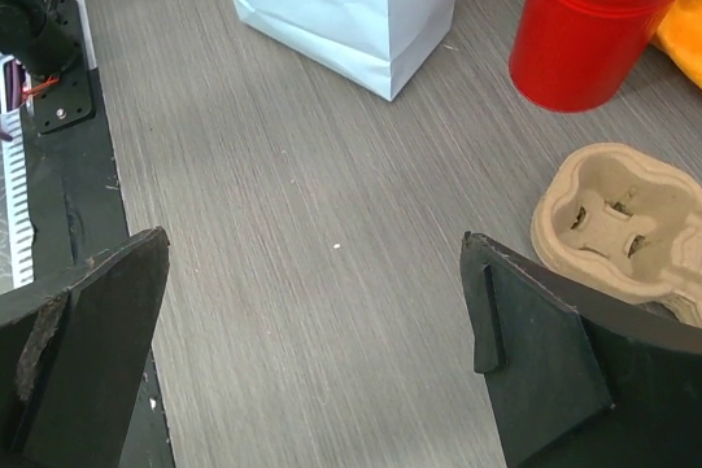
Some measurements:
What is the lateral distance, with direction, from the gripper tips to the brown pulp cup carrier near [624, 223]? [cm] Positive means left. -24.5
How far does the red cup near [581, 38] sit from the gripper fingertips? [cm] 34.1
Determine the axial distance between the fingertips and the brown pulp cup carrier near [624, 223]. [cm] 15.3
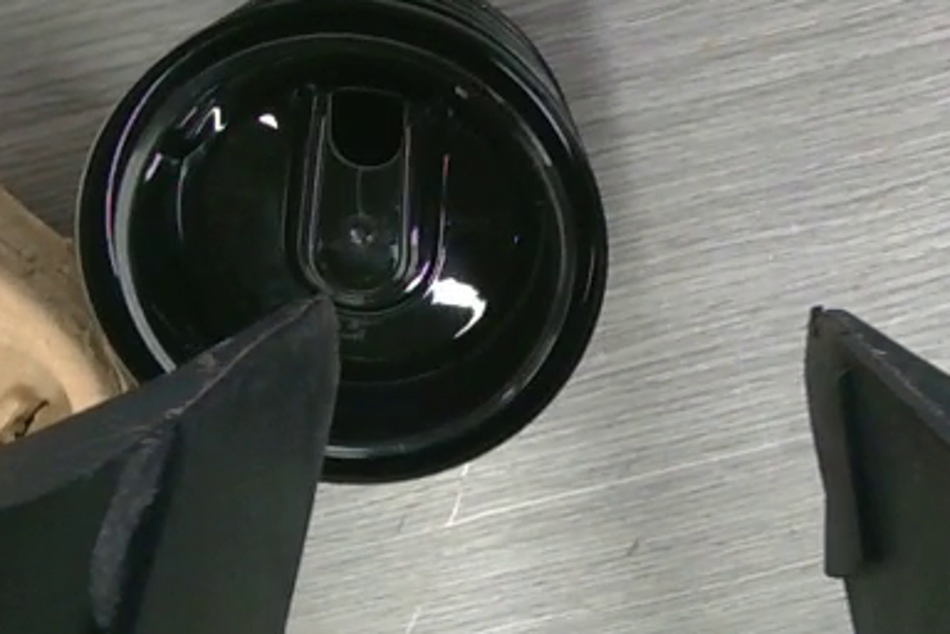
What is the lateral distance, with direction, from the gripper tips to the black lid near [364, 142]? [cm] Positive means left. 3.7
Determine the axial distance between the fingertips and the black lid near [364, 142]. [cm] 3.9
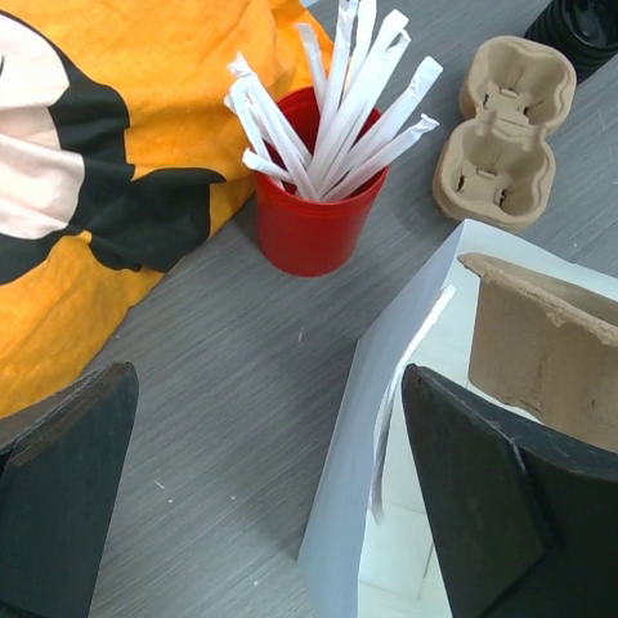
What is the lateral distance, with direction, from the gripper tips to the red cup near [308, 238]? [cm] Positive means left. -3.0
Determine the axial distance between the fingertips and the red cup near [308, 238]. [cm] 23.9
